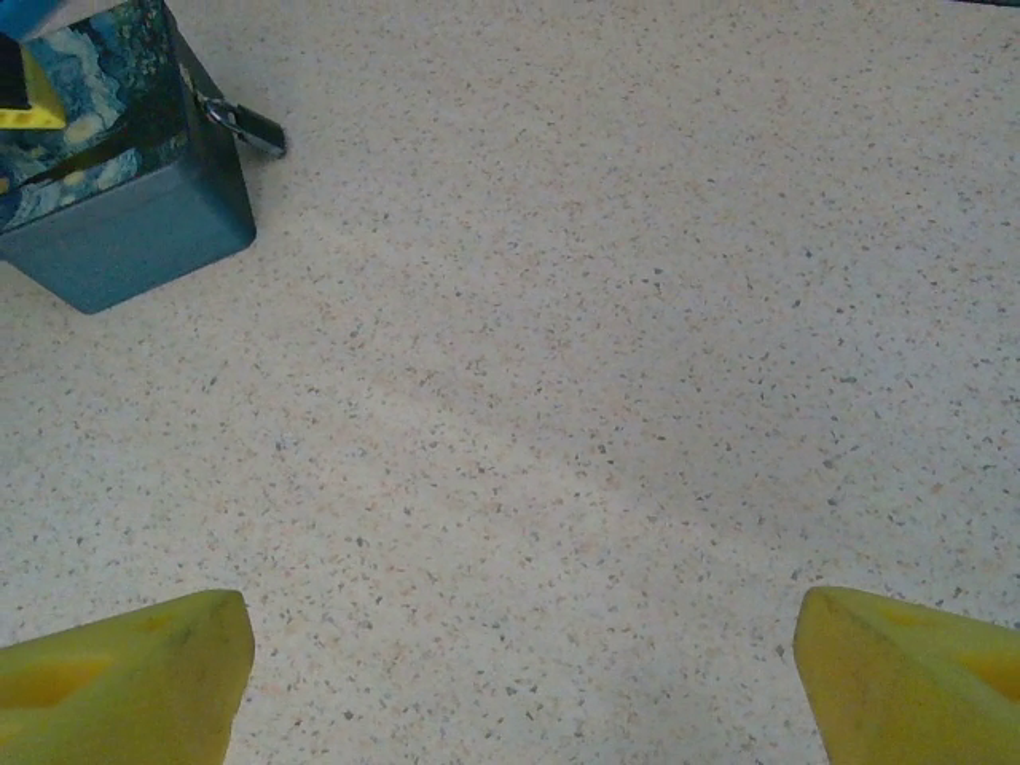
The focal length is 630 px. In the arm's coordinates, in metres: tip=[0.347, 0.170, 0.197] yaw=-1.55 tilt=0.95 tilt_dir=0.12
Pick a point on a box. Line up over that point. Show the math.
Box: pixel (144, 215)
Where the gripper would land: (587, 682)
Error right in the image ~ -0.230 m
Error up in the image ~ 0.237 m
Image right, in the arm's axes = (cos(yaw), sin(yaw)) = (cos(-1.55), sin(-1.55)) = (0.021, -1.000)
Image up, in the arm's axes = (-sin(yaw), cos(yaw)) = (1.000, 0.021)
Move = error right * image right + error up * image up = -0.230 * (0.021, -1.000) + 0.237 * (1.000, 0.021) = (0.232, 0.235) m
New position = tip + move = (0.347, 0.170) + (0.232, 0.235) = (0.579, 0.405) m
Length of the move = sqrt(0.232**2 + 0.235**2) = 0.330 m
Lined up before moving (within 0.02 m)? 0.330 >= 0.02, so no
